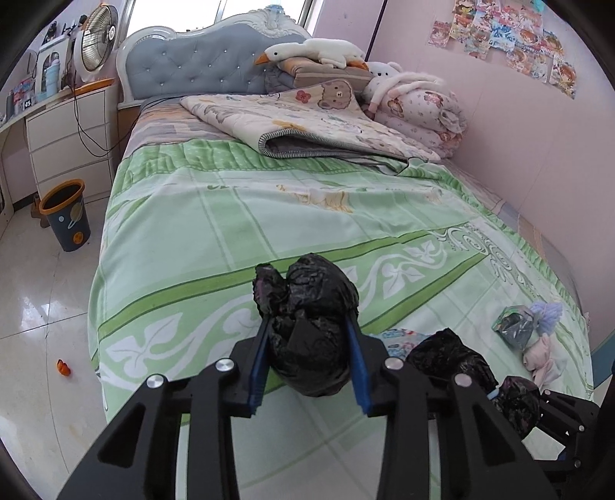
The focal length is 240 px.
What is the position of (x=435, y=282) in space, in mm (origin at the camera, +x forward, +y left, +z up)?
(264, -159, -25)

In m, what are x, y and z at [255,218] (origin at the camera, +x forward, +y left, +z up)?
(0.248, 0.057, 0.047)

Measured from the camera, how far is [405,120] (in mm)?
1098

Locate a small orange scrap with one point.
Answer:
(63, 367)

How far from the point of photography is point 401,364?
2.94 inches

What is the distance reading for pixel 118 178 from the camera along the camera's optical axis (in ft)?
0.955

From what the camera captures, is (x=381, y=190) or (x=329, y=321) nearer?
(x=329, y=321)

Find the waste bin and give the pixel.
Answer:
(65, 215)

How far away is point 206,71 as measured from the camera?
3.407 feet

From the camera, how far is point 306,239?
0.250 meters

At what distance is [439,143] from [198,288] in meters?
1.430

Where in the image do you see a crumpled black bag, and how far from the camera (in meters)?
[308,327], 0.096 meters

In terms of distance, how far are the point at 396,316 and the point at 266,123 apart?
40.7cm

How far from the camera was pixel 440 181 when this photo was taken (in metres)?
0.702

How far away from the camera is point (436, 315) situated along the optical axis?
0.222 meters

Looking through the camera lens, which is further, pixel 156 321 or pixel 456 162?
pixel 456 162

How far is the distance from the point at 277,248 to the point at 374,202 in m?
0.229

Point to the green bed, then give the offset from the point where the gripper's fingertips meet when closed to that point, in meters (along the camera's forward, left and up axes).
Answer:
(231, 231), offset (0.093, 0.075, 0.065)

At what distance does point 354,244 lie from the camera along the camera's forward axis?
27.1cm

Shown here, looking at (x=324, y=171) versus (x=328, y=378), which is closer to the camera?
(x=328, y=378)

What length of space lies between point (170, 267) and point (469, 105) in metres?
1.922
